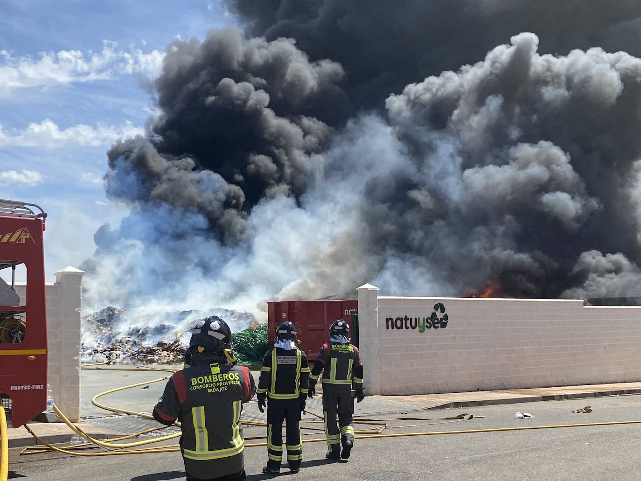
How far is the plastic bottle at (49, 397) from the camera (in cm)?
819.9
